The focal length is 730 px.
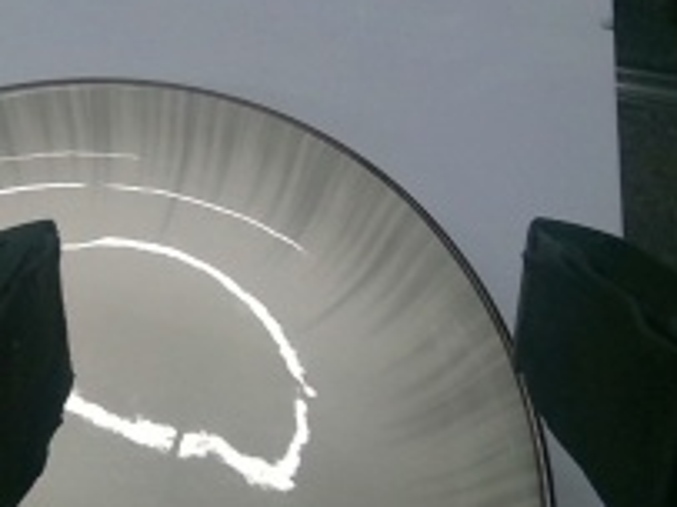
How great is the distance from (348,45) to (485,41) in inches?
1.76

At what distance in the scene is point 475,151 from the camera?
0.215 m

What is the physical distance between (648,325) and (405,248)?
7.6 cm

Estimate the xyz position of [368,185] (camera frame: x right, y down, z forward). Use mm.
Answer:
(6, -15, 157)

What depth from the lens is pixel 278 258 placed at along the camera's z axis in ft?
0.544

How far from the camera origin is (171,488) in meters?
0.142

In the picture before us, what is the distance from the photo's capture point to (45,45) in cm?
23.1

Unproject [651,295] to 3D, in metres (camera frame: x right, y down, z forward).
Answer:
(0.032, 0.004, 0.082)

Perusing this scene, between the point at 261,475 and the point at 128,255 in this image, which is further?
the point at 128,255

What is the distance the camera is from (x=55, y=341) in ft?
0.289

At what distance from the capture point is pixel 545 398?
9.7cm

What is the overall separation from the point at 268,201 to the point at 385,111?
69 mm

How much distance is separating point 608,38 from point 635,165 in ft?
3.098

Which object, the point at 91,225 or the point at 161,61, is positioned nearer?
the point at 91,225

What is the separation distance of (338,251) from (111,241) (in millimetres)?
56

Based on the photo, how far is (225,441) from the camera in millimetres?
148

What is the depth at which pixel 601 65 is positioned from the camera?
241 mm

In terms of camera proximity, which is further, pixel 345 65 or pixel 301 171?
pixel 345 65

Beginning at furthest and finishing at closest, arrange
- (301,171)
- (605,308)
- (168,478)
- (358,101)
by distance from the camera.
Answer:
(358,101)
(301,171)
(168,478)
(605,308)

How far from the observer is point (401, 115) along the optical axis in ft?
0.727

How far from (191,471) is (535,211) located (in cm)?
11.4

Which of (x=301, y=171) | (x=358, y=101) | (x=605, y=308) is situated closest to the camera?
(x=605, y=308)

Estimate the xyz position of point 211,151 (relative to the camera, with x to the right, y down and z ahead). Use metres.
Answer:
(-0.031, -0.024, 0.171)
